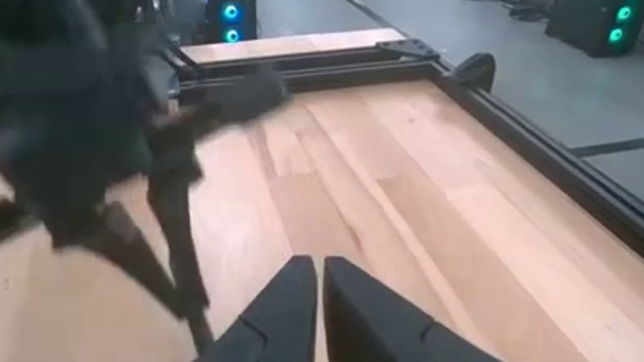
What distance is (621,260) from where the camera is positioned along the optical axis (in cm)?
38.5

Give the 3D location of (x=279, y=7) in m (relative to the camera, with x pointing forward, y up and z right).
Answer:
(3.668, 1.225, -0.312)

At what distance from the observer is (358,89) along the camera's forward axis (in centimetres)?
61.6

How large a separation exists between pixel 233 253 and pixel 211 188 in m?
0.087

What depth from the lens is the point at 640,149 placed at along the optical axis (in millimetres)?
2173

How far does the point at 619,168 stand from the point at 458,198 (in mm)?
1888

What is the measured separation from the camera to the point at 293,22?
3.402 metres

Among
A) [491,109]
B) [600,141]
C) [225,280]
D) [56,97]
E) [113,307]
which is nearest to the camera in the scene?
[56,97]

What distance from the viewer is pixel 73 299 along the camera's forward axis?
12.69 inches

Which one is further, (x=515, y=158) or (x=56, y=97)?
(x=515, y=158)

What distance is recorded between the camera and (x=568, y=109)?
2.452 meters

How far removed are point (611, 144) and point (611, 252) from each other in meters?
2.047

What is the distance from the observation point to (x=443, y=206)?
42.9 centimetres

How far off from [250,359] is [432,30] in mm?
3488

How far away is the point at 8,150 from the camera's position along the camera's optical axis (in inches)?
6.54

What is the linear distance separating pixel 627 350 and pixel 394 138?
0.896 ft

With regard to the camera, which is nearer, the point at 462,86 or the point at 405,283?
the point at 405,283

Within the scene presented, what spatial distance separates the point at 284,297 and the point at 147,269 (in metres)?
0.186

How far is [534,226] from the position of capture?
41.2 cm

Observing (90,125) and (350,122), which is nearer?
(90,125)

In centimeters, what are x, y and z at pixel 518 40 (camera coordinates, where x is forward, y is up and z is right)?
(322.8, 83.4, 115.5)

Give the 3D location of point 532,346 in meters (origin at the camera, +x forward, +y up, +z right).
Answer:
(0.314, -0.099, 0.124)

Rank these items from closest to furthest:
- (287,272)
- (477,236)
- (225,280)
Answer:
(287,272) < (225,280) < (477,236)
